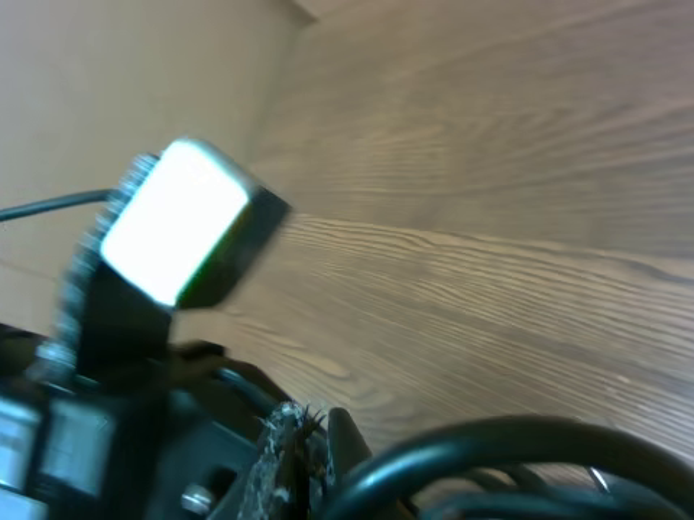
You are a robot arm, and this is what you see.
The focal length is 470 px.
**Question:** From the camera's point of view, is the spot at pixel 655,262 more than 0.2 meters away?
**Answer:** yep

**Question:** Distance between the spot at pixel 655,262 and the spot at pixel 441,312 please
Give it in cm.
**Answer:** ~17.1 centimeters

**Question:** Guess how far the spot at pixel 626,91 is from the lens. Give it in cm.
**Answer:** ~37.3 centimeters

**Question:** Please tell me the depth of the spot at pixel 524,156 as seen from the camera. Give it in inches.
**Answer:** ~16.7 inches

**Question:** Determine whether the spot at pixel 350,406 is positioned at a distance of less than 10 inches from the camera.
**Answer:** nope

